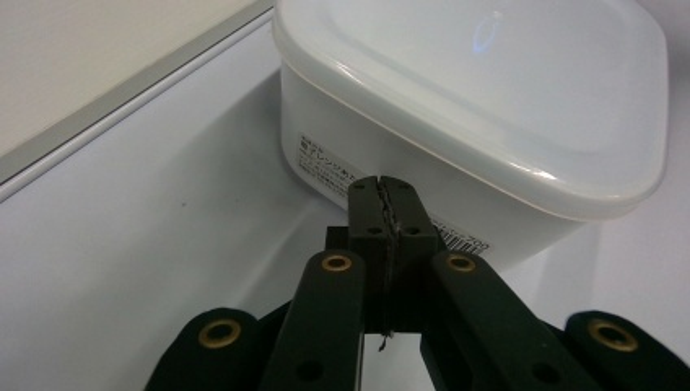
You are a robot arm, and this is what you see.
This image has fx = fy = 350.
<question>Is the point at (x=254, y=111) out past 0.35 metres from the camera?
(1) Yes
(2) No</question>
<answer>2</answer>
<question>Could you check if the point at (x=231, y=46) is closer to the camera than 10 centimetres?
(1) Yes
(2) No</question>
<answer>2</answer>
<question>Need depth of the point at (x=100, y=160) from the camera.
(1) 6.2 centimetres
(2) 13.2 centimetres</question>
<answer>2</answer>
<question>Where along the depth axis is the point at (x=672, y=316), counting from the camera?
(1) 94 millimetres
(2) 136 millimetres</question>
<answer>2</answer>
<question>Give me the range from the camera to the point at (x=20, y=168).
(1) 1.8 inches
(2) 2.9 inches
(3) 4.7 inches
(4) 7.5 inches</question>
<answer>3</answer>
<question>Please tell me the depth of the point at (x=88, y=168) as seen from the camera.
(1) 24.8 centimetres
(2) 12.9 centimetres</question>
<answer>2</answer>
